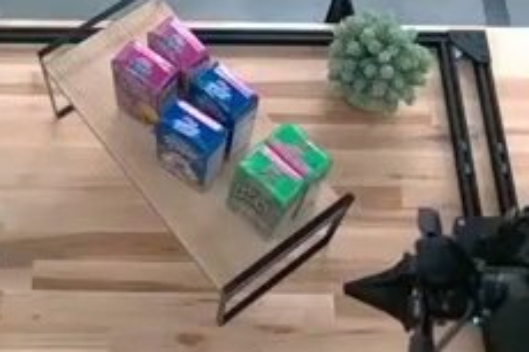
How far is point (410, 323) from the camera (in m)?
0.752
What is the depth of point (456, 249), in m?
0.714
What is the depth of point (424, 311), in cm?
73.8
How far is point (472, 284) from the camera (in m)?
0.723
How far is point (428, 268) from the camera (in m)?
0.695
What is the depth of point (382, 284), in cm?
78.1
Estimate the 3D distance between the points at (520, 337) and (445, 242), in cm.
10.6
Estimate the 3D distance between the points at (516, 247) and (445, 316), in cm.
23.0
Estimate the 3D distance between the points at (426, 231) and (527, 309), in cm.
15.2
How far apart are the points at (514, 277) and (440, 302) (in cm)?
9.2
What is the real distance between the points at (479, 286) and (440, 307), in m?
0.059
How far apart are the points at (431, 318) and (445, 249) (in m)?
0.089
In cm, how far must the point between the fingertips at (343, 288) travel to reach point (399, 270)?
6.6
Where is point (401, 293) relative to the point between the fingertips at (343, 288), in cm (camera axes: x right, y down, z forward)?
4.4, -0.6, -5.6
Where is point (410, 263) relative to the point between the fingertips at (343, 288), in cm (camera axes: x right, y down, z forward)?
6.2, -3.3, -3.3
